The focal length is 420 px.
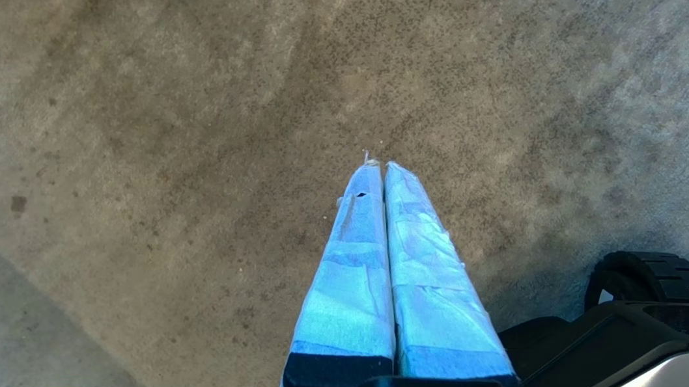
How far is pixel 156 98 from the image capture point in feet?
1.632

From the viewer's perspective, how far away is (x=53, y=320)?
21.75 inches

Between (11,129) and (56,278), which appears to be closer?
(11,129)

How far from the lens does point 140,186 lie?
1.697 ft

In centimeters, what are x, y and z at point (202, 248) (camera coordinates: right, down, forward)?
(-18.1, 7.1, 53.2)

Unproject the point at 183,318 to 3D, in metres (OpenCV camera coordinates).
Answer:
(-0.214, 0.166, 0.551)

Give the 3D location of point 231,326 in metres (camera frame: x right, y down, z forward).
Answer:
(-0.150, 0.176, 0.553)

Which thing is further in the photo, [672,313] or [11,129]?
[11,129]

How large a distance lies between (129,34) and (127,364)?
42.9 centimetres

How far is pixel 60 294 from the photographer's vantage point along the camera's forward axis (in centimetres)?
54.6

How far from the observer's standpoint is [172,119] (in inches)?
19.76

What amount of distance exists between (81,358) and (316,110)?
46.3 centimetres

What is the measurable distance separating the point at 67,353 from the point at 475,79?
639 millimetres

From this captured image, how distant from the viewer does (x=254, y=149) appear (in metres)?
0.508

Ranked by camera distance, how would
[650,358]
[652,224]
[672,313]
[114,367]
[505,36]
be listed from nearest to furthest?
[650,358], [672,313], [505,36], [652,224], [114,367]

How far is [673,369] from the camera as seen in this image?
28.4cm

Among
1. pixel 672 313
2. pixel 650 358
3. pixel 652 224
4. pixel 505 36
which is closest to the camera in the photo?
pixel 650 358

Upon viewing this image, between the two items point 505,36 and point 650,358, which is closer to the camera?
point 650,358

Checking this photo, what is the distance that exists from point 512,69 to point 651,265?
259mm

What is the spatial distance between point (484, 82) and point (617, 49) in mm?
156

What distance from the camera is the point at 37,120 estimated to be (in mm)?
503

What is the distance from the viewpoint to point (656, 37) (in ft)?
1.583

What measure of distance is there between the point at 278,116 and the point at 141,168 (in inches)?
7.14
